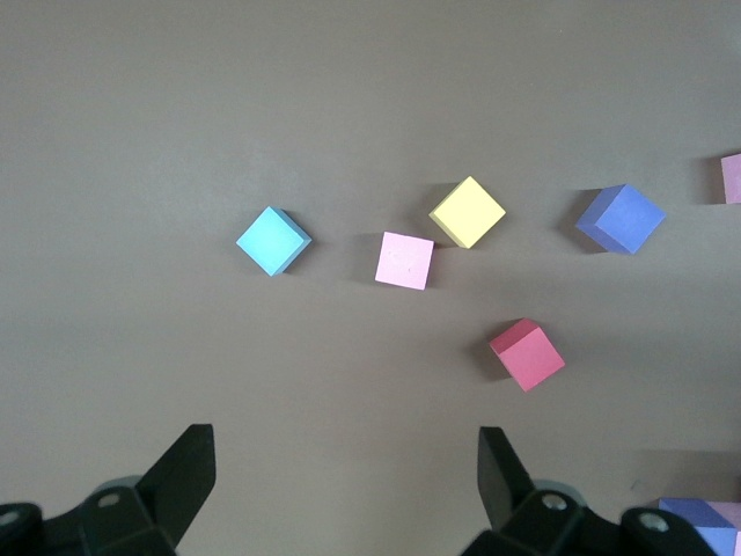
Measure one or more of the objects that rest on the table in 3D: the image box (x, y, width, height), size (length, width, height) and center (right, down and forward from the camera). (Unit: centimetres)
1. blue cube: [577, 184, 89, 70]; [7.0, 7.0, 6.1]; [30.0, -7.1, 55.3] cm
2. pink cube: [490, 319, 75, 73]; [6.9, 6.1, 6.1]; [19.5, 9.3, 57.4] cm

